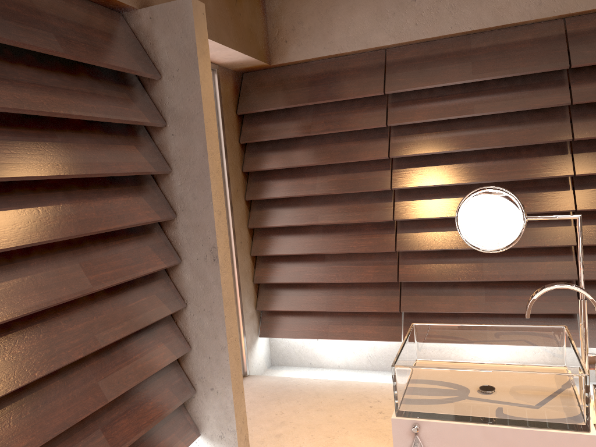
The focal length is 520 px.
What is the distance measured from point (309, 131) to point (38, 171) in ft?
6.48

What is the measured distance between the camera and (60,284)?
1.59 meters

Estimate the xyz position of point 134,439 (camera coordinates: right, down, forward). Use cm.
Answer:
(-58, 77, 183)

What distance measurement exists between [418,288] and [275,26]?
189cm

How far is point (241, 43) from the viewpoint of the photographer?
297cm

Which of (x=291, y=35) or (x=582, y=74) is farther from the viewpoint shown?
(x=291, y=35)

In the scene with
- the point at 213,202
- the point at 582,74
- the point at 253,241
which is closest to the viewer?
the point at 213,202

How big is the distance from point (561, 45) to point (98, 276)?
2585 mm

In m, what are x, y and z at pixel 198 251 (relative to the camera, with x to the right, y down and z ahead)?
(-0.41, 0.11, 2.13)

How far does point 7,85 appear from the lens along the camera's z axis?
57.6 inches

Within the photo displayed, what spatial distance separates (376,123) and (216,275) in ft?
4.93

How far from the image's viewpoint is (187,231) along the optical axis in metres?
2.14

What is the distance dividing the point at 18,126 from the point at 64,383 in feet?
2.64

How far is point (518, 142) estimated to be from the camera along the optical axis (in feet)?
9.30

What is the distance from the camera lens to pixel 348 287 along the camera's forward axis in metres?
3.35

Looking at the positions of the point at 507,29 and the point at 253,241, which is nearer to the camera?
the point at 507,29

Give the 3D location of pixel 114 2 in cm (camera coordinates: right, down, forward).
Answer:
(-71, -86, 199)

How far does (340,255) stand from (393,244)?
375mm

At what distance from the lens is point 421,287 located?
319 centimetres

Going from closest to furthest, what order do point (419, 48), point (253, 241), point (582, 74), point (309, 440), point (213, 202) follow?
point (213, 202) < point (309, 440) < point (582, 74) < point (419, 48) < point (253, 241)

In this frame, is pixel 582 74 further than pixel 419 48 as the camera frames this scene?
No

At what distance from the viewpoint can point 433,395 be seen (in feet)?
3.86

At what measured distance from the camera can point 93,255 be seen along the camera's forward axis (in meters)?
1.77
